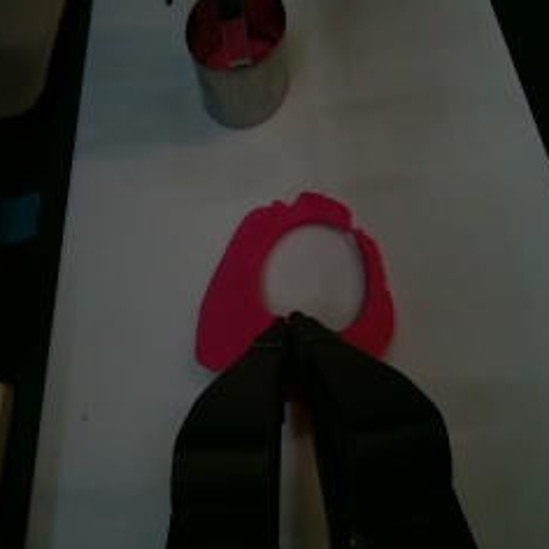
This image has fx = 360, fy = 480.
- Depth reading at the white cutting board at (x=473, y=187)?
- Roughly 19.5 cm.
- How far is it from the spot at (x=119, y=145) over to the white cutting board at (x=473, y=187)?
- About 20.9 cm, straight-line.
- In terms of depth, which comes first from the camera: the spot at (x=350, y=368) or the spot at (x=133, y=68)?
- Pretty sure it's the spot at (x=350, y=368).
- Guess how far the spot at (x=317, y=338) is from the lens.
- Close to 11.7 cm.
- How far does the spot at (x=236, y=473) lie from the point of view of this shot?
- Looks like 7.0 cm.
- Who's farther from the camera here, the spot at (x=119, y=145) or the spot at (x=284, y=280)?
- The spot at (x=119, y=145), by depth.
